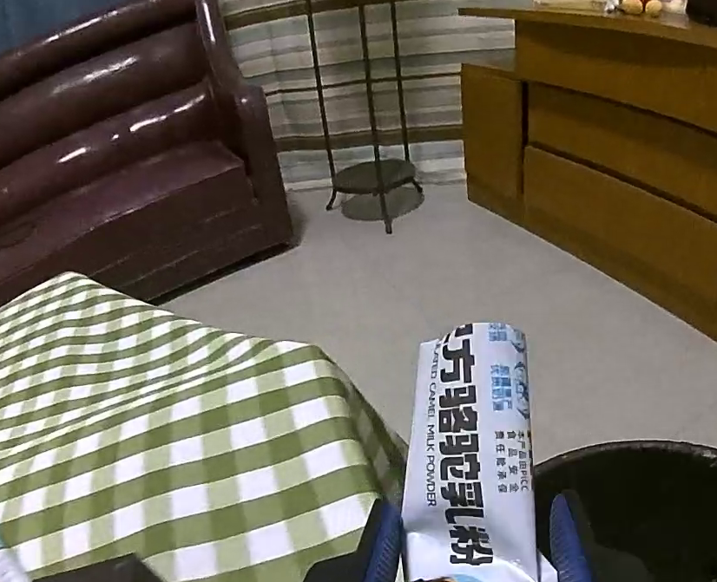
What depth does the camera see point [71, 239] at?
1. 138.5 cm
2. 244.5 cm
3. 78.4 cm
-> 1
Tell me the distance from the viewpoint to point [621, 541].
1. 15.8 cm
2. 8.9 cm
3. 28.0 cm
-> 3
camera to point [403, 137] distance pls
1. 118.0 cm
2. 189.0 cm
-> 2
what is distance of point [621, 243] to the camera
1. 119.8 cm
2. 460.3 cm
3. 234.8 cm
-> 1
